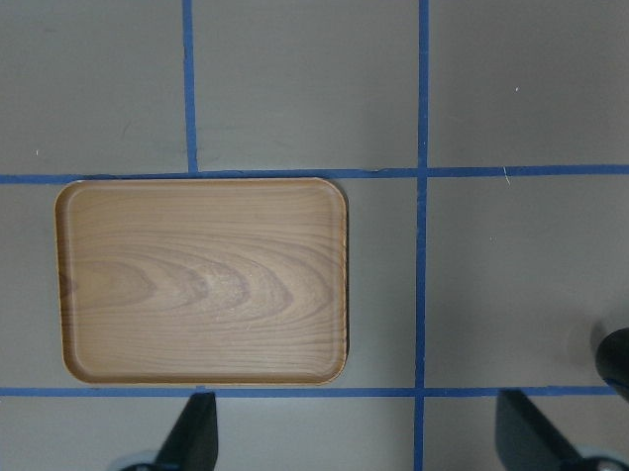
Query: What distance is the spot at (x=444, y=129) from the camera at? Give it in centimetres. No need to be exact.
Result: roughly 48 centimetres
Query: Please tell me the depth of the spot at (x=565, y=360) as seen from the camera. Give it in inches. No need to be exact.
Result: roughly 20 inches
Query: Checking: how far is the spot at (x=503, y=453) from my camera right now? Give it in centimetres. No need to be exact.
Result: roughly 14 centimetres
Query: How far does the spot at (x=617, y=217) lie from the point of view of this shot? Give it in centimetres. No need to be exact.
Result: roughly 48 centimetres
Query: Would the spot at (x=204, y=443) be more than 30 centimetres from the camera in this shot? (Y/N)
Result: N
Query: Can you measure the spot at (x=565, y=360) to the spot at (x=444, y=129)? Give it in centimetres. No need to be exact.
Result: roughly 29 centimetres
